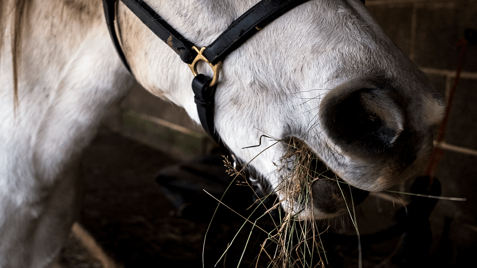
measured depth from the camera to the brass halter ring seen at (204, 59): 0.493m
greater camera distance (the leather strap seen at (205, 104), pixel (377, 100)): the leather strap seen at (205, 104)
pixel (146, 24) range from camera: 0.519m
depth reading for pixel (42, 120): 0.630m
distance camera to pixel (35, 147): 0.634m
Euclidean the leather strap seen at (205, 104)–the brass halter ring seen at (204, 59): 0.051m
